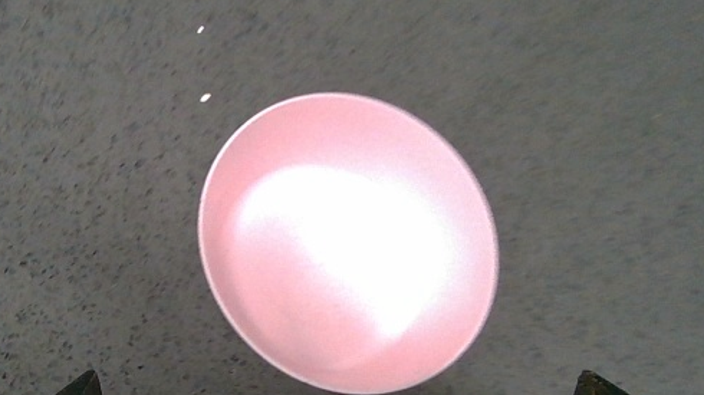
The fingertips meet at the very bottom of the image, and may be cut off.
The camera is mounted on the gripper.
Query: Side of the bowl seen at (348, 236) with respect to the end effector: left or right?
Result: From what I can see, right.
Query: Give the along-axis distance from the fingertip plane to the bowl seen at (348, 236). (in centimeters) A rough figure will do.
Result: Roughly 16 centimeters ahead of the tips.
